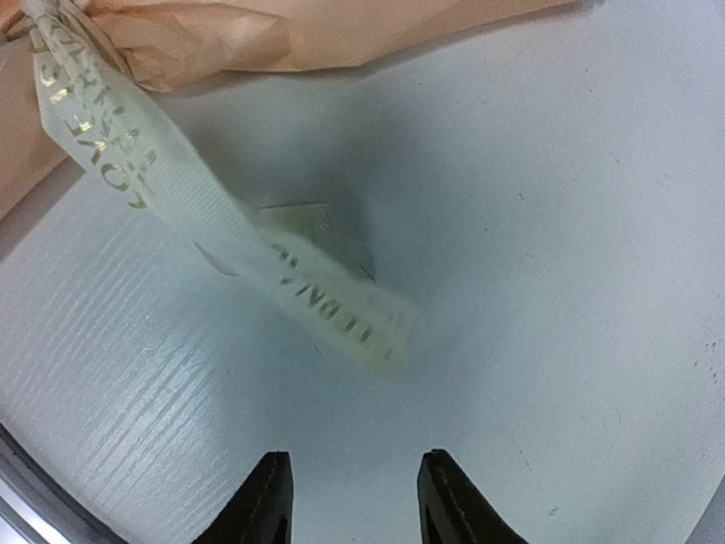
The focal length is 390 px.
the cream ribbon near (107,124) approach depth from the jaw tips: 2.5 cm
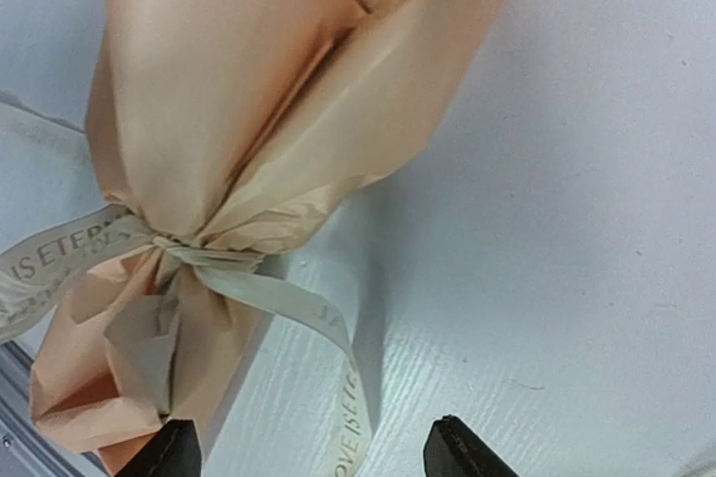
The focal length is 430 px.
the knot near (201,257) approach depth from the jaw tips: 6.7 cm
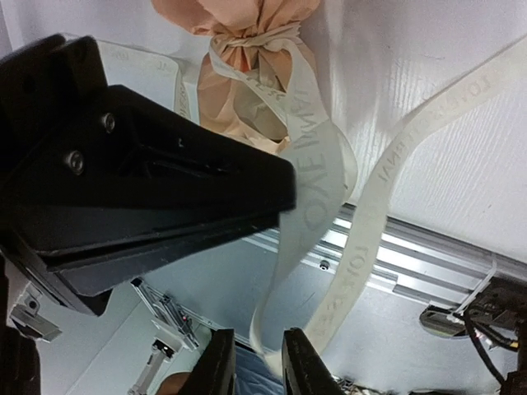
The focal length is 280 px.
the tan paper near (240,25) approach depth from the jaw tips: 10.4 cm
